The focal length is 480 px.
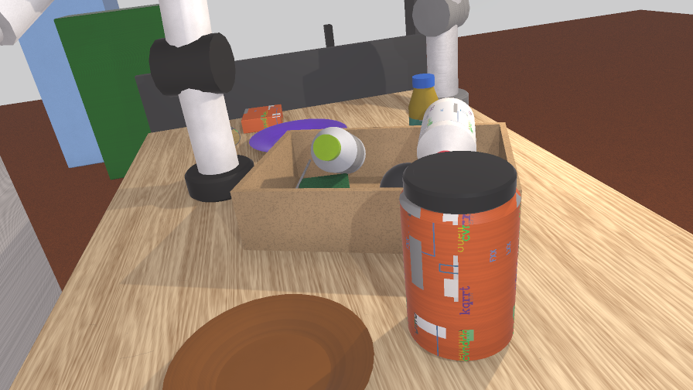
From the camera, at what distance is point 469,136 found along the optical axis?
51.8cm

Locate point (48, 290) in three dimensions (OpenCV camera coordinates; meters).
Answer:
(-0.675, 0.216, 1.092)

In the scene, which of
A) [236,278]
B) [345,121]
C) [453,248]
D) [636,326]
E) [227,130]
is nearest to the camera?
[453,248]

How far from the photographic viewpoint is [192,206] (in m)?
0.68

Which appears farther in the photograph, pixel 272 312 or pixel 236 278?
pixel 236 278

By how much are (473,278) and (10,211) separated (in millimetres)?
1031

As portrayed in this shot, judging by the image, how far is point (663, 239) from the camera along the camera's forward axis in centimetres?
48.6

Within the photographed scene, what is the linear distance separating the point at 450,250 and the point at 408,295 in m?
0.07

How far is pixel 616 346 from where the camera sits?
36.9 cm

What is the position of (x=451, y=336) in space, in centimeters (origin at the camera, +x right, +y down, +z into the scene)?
(7.8, 10.5, 35.7)

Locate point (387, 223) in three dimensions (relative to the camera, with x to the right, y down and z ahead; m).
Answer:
(0.043, 0.029, 0.501)

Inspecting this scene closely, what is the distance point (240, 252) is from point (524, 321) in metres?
0.31

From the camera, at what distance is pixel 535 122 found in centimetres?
258.2

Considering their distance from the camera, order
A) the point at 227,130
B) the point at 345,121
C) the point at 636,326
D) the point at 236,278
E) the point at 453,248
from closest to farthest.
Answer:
1. the point at 453,248
2. the point at 636,326
3. the point at 236,278
4. the point at 227,130
5. the point at 345,121

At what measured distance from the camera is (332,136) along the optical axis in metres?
0.54

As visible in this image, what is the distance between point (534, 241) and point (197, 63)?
0.45 metres

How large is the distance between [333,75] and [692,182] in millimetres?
1513

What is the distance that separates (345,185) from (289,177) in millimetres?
111

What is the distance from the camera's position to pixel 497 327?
1.171 ft

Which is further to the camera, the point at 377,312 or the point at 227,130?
the point at 227,130

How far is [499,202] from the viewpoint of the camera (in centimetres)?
31.5

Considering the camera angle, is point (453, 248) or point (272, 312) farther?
point (272, 312)

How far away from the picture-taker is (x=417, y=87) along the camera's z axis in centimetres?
64.8
